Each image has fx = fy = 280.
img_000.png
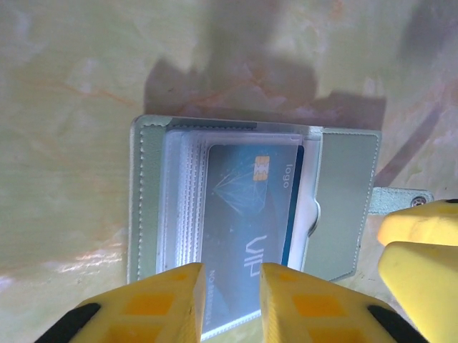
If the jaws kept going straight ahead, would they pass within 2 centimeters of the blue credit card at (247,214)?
yes

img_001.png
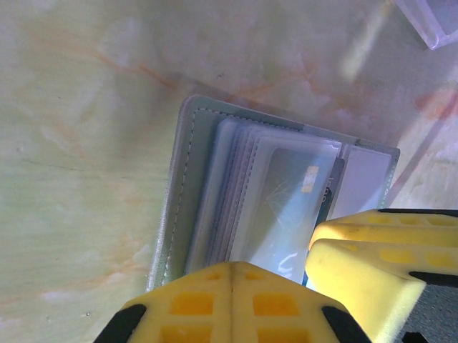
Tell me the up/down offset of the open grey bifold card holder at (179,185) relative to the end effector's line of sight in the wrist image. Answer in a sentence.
That's 2.8 centimeters up, gripper frame.

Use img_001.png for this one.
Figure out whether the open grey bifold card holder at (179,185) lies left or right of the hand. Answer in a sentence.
I'd say left.

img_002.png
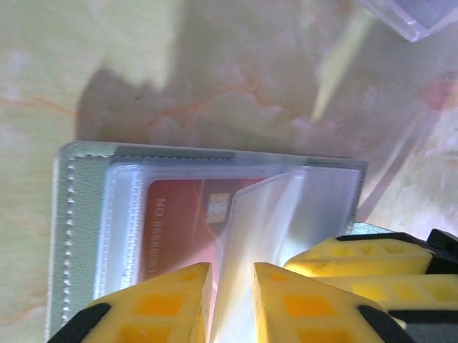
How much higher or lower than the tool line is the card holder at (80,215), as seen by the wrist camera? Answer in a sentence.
Offset is 2.7 centimeters up.

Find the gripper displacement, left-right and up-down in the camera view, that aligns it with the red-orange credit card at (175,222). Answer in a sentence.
It needs 1.8 centimeters to the left and 1.5 centimeters up.

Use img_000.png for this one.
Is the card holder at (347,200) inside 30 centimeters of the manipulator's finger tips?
yes

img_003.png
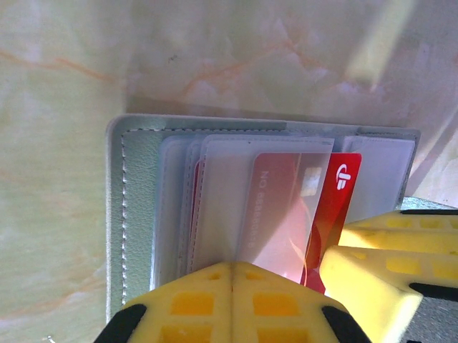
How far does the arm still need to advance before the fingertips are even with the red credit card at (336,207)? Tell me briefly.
Something like 2.6 centimeters.

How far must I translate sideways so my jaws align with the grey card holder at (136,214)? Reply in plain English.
2.6 centimeters to the left to line up with the grey card holder at (136,214).

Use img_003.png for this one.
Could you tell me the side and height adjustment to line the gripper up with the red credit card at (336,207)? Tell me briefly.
About 4.3 centimeters to the right and 0.3 centimeters up.

